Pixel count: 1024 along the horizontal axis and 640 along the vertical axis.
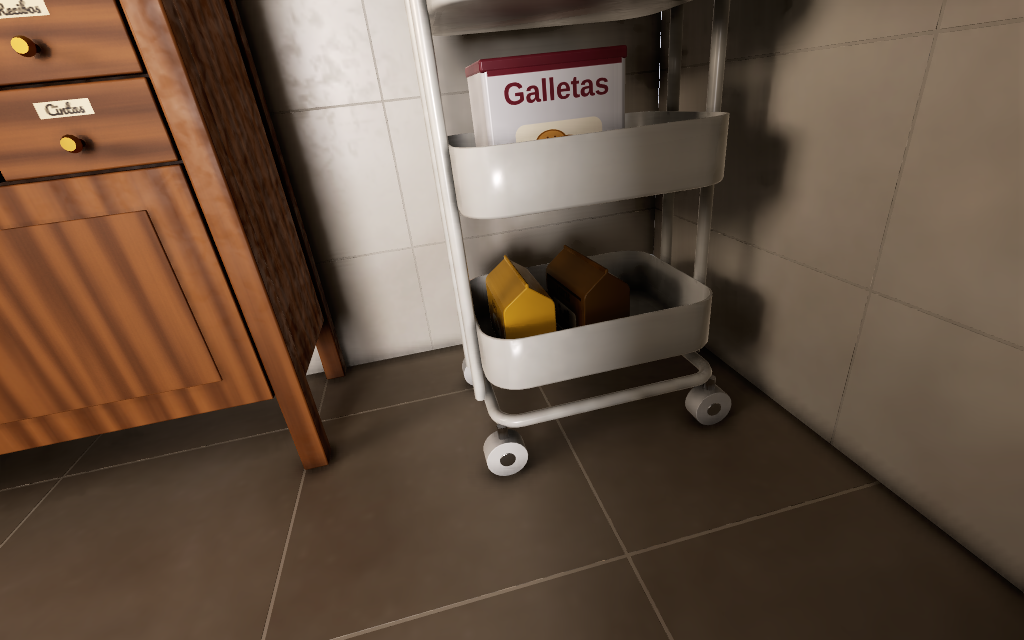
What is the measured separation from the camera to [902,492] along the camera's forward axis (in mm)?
677

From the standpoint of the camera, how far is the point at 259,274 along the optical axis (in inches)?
27.75

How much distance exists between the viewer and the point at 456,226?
2.292ft

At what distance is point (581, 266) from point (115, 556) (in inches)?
35.22

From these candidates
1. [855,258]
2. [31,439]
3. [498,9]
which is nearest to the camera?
[498,9]

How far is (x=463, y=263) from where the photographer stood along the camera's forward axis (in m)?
0.726

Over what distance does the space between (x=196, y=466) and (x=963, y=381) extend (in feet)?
4.072

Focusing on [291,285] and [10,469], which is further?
[10,469]

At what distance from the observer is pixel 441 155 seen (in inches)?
25.70

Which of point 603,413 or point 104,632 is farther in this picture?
point 603,413

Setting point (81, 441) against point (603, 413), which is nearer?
point (603, 413)

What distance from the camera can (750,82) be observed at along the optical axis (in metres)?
0.812

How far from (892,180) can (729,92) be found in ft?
1.209

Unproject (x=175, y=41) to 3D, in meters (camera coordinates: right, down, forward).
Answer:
(-0.416, -0.344, 0.571)

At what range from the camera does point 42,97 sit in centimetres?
56.3

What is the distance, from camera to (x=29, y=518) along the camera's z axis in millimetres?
827

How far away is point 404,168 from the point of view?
103.7 cm

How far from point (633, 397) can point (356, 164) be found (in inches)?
29.80

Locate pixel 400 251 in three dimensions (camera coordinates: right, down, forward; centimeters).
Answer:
(-26.8, -16.5, 111.1)

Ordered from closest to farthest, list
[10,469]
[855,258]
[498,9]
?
[498,9] → [855,258] → [10,469]

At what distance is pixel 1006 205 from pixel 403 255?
3.302ft

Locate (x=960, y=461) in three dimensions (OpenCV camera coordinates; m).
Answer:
(0.572, 0.180, 0.589)

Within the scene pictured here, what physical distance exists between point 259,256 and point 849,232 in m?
0.889
